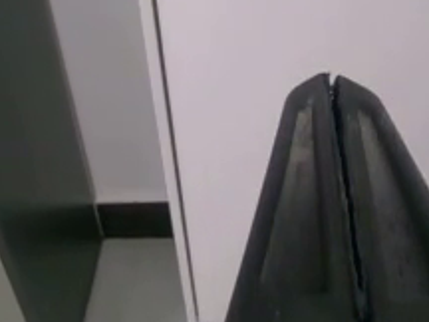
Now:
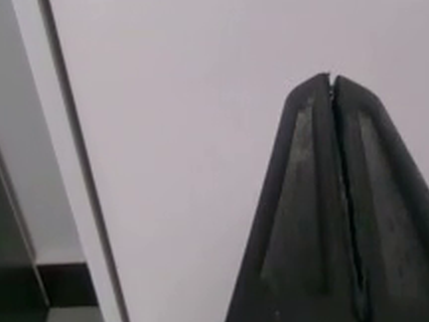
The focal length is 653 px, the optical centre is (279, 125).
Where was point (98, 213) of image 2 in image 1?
[169, 131]
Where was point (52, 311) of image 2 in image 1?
[106, 241]
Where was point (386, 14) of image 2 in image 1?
[319, 26]
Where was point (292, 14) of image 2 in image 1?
[272, 26]
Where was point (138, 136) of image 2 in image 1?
[193, 87]
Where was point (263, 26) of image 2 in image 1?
[258, 31]
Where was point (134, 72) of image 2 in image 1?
[193, 54]
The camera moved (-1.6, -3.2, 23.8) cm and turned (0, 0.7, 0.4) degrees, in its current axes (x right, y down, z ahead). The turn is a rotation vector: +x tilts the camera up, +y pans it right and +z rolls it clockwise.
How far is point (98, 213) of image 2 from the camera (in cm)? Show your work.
Same point in image 1: (169, 131)
Lens distortion: small
Corrected for the turn = (169, 131) rotated by (0, -0.7, -0.4) degrees = (161, 132)
Parallax in y = 132 - 213 = -81 px
Pixels from centre = 132 - 125 = 7 px
Depth = (focal length · move down - pixels from centre · move ahead) / parallax = (653 · (-3.2) - 7 · 23.8) / (-81) = (-2089.6 - 166.6) / (-81) = -2256.2 / (-81) = 27.9 cm
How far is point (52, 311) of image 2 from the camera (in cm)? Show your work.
Same point in image 1: (106, 241)
Lens distortion: small
Corrected for the turn = (106, 241) rotated by (0, -0.7, -0.4) degrees = (98, 243)
Parallax in y = 243 - 311 = -68 px
Pixels from centre = 243 - 125 = 118 px
Depth = (focal length · move down - pixels from centre · move ahead) / parallax = (653 · (-3.2) - 118 · 23.8) / (-68) = (-2089.6 - 2808.4) / (-68) = -4898 / (-68) = 72.0 cm
